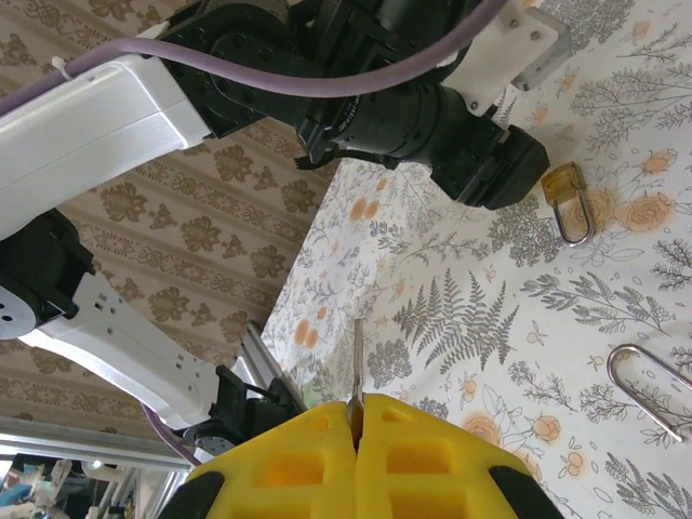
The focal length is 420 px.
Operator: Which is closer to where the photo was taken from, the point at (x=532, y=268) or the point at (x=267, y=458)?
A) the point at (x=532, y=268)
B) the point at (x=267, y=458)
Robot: B) the point at (x=267, y=458)
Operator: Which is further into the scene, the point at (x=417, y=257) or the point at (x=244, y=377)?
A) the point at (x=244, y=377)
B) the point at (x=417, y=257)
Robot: A) the point at (x=244, y=377)
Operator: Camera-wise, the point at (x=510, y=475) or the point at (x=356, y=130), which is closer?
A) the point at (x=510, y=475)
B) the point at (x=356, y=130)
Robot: A) the point at (x=510, y=475)
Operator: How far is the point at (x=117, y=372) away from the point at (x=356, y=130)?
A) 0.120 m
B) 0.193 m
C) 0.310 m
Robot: C) 0.310 m
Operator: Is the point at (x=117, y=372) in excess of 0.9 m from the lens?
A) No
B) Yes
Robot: A) No
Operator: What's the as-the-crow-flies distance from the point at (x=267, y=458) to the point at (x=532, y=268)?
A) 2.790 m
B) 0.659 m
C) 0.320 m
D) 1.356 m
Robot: C) 0.320 m
